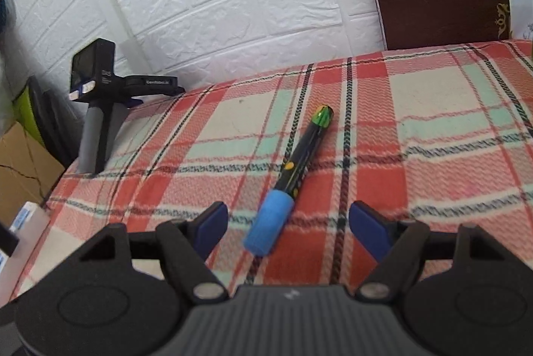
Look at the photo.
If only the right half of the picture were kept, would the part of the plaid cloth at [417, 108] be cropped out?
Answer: No.
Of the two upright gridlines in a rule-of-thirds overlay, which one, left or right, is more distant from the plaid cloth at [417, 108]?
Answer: Left.
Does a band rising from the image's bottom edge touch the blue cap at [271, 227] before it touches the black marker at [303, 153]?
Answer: Yes.
